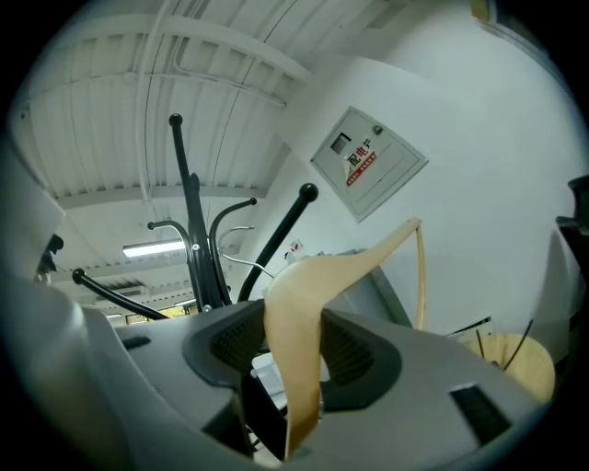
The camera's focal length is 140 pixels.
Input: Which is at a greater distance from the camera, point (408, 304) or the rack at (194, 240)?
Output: point (408, 304)
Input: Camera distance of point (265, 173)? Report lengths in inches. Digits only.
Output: 73.3
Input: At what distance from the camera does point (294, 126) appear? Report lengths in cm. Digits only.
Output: 107.7
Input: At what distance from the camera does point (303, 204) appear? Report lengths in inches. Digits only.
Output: 5.9
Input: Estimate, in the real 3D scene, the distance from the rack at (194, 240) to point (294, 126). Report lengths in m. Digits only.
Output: 1.329
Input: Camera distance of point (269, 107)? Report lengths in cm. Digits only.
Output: 111.6
